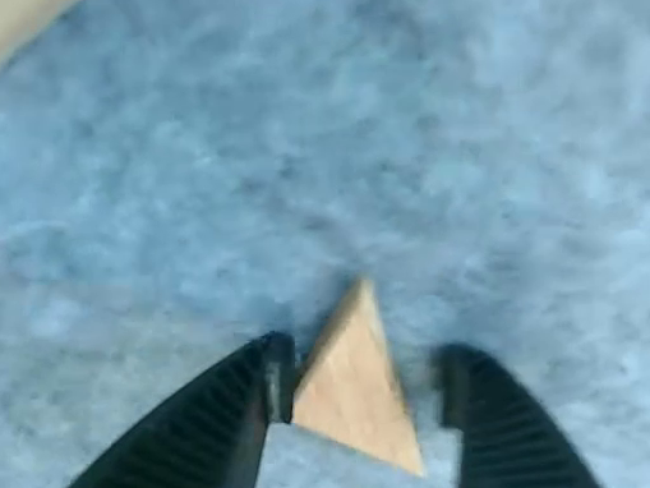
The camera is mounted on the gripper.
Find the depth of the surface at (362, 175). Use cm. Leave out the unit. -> 9.3
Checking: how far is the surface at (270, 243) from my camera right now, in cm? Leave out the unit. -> 9.9
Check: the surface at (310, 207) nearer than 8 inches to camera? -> Yes.
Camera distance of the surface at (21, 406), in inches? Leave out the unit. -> 4.7
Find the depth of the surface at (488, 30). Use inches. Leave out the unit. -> 3.3
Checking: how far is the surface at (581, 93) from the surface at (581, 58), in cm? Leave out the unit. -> 0.5
